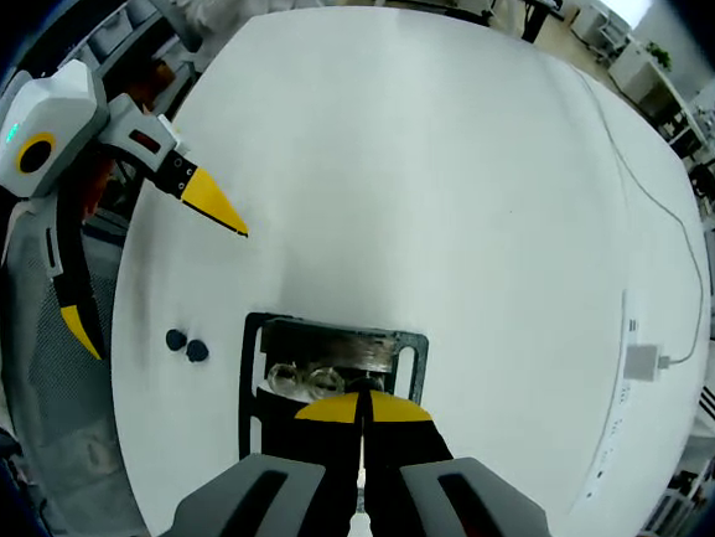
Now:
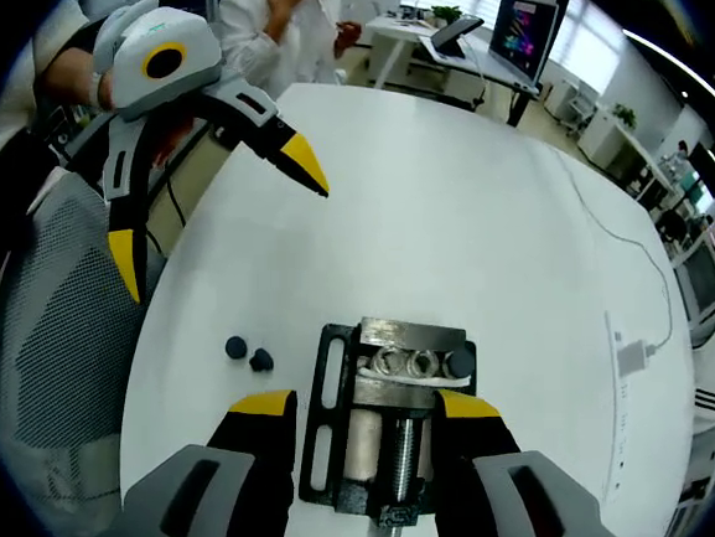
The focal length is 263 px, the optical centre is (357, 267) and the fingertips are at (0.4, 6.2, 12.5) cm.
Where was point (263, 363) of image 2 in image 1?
[198, 354]
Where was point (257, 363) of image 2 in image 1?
[192, 353]
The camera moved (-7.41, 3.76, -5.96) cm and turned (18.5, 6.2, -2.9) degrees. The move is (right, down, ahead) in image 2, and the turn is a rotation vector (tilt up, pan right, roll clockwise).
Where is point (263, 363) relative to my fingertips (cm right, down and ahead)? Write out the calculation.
Match in image 1: (198, 354)
Lens distortion: too large to triangulate
Estimated depth ≈ 18.1 cm
Right of the camera ≈ -7.2 cm
Down from the camera ≈ 7.3 cm
Offset = (right, down, depth) − fingertips = (-7.2, 7.3, 18.1) − (0.4, 6.2, 12.5) = (-7.6, 1.1, 5.6) cm
Between the fingers? no
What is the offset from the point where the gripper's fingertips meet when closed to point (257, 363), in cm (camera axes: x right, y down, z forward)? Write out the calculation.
Match in image 1: (192, 353)
Lens distortion: too large to triangulate
Estimated depth ≈ 17.9 cm
Right of the camera ≈ -7.6 cm
Down from the camera ≈ 7.3 cm
Offset = (right, down, depth) − fingertips = (-7.6, 7.3, 17.9) − (0.4, 6.2, 12.5) = (-8.0, 1.1, 5.4) cm
Between the fingers? no
